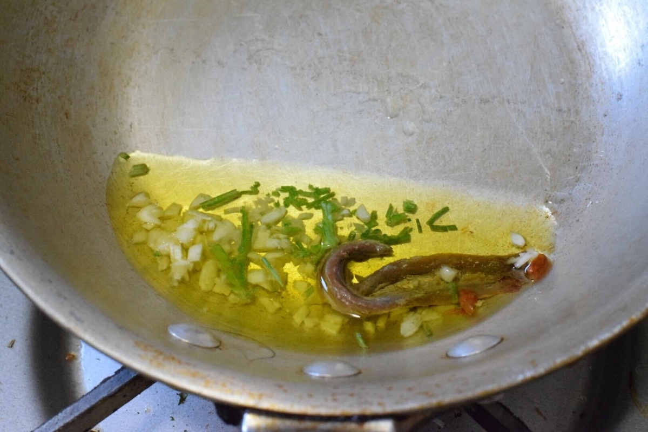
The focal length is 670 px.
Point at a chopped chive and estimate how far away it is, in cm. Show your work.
Location: (328, 226)
Edge pixels: (326, 201), (329, 247)
Apparent size = sqrt((329 - 326)^2 + (247 - 201)^2) = 46 px
Real size ≈ 1.4 cm
Distance from the camera = focal length * real size / apparent size = 670 * 1.4 / 46 = 20.4 cm
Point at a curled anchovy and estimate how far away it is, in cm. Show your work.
Location: (418, 279)
Edge pixels: (319, 283), (547, 271)
Apparent size = sqrt((547 - 319)^2 + (283 - 271)^2) = 228 px
Real size ≈ 6.4 cm
Distance from the camera = focal length * real size / apparent size = 670 * 6.4 / 228 = 18.8 cm
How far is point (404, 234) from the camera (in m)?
0.199
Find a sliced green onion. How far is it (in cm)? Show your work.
Location: (221, 200)
Edge pixels: (200, 207), (240, 192)
Apparent size = sqrt((240 - 200)^2 + (207 - 192)^2) = 43 px
Real size ≈ 1.3 cm
Distance from the camera = focal length * real size / apparent size = 670 * 1.3 / 43 = 20.3 cm
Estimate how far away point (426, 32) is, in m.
0.216
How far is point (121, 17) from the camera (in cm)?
21.1
